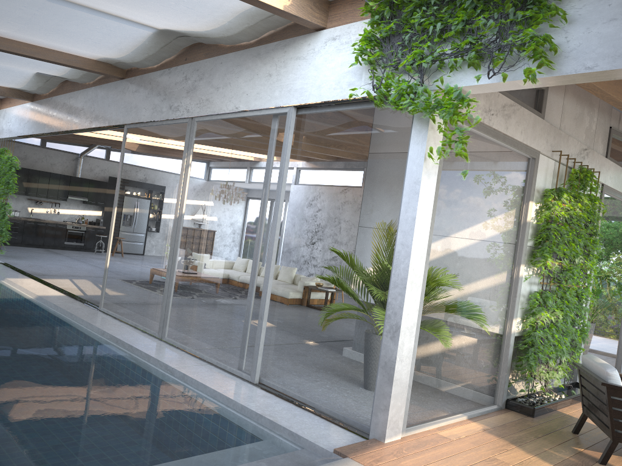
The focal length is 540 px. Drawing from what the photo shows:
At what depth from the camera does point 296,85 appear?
5.22 metres

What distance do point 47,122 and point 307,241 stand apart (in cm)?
755

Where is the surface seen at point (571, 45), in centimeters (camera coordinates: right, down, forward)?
(163, -118, 338)

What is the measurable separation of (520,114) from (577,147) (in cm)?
148

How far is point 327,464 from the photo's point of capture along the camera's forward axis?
11.7 feet

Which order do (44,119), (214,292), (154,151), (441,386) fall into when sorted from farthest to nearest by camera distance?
(44,119)
(154,151)
(214,292)
(441,386)

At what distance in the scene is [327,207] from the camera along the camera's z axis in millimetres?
4890

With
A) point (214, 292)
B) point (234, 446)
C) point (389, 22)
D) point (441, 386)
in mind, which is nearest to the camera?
point (234, 446)

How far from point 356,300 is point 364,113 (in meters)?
1.62

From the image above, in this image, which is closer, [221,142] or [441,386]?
[441,386]

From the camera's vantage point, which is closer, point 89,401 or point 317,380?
point 89,401

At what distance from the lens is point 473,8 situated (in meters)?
3.76

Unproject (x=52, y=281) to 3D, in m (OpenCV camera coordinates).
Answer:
(-4.76, 0.90, 9.92)

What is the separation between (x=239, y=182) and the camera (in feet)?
18.8

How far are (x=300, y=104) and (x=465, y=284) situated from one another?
89.2 inches

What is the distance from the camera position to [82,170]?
17267mm

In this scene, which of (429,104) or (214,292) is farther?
(214,292)

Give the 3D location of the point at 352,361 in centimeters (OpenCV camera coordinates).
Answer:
(34, 108, 451)

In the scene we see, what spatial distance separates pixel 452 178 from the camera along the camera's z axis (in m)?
4.49

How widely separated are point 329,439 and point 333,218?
1.86m

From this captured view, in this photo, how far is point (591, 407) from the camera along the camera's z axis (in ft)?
15.5

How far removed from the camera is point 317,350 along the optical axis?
15.8 ft

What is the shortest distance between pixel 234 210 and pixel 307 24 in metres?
2.02
